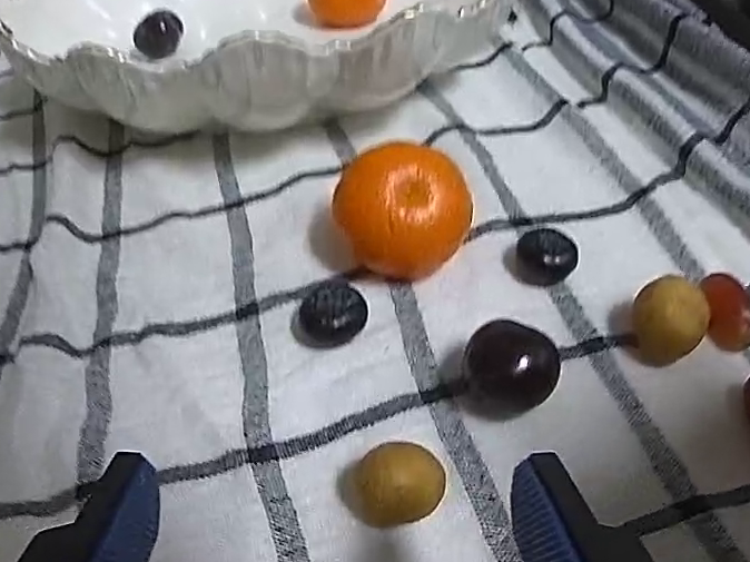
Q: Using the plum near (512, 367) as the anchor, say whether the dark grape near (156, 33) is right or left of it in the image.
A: Left
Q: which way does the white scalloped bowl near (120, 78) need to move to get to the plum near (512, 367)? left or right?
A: Right
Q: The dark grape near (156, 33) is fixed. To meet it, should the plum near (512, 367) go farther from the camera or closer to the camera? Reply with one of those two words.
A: Farther
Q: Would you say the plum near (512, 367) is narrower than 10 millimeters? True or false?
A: False
